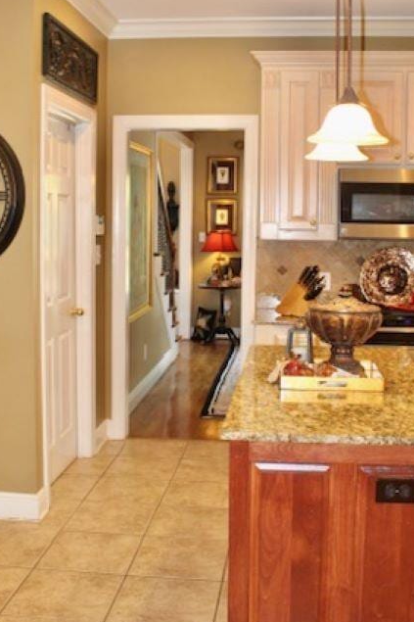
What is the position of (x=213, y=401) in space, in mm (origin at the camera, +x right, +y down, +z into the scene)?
(57, 727, 5809)

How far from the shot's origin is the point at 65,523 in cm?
358

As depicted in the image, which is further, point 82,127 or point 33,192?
point 82,127

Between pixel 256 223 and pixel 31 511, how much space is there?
7.16 ft

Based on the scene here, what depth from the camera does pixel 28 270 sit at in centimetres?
343

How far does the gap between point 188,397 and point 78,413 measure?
5.32 ft

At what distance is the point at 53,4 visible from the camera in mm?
3561

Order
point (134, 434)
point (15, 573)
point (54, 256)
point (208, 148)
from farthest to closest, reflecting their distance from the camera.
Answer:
point (208, 148), point (134, 434), point (54, 256), point (15, 573)

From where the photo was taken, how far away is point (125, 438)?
16.0 feet

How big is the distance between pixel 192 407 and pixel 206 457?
115cm

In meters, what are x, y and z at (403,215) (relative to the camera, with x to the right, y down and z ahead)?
(1.19, -0.58, 4.27)

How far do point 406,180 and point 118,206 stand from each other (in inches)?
72.7

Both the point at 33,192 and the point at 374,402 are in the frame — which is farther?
the point at 33,192

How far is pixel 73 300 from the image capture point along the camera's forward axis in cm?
433

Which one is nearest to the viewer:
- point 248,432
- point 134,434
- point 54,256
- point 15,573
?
point 248,432

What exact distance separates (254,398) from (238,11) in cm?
280

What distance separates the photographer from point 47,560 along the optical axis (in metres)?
3.21

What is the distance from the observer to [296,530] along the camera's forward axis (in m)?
2.02

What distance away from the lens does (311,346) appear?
2578 millimetres

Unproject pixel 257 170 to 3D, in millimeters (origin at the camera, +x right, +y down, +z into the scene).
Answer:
(325, -893, 4490)

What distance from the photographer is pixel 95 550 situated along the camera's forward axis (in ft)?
10.9

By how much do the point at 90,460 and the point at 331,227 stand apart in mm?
2058
